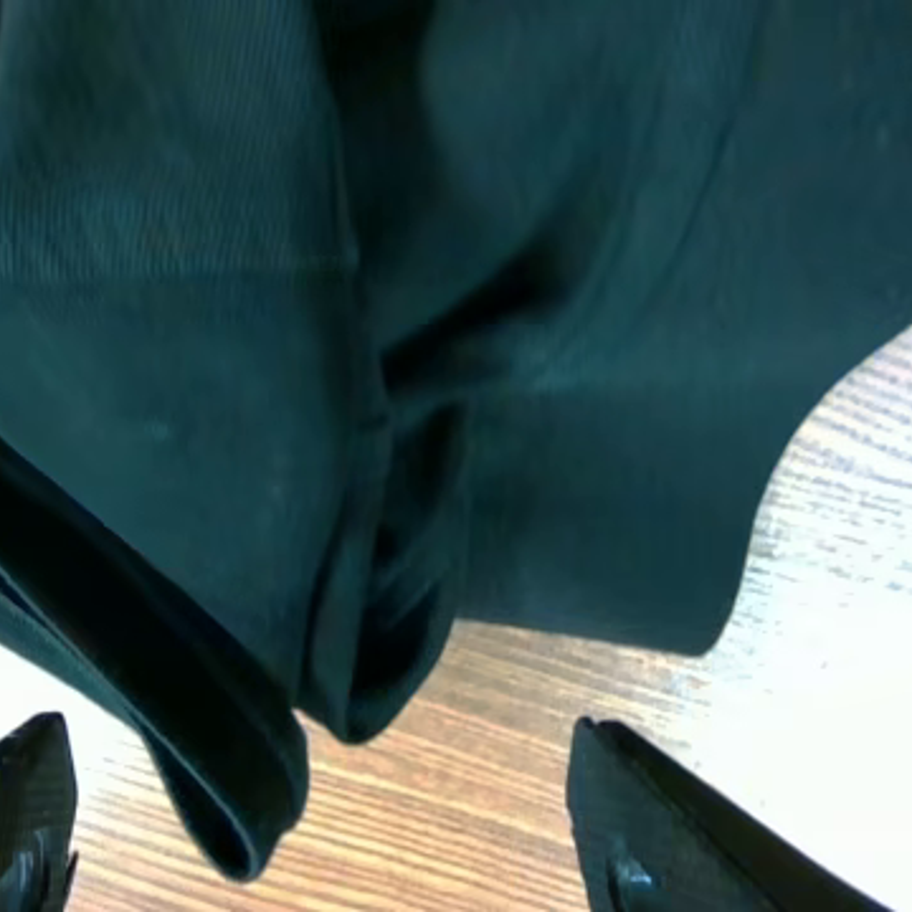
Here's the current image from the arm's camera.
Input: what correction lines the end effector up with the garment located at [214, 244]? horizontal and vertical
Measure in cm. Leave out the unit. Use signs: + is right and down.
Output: -1.6, -5.2
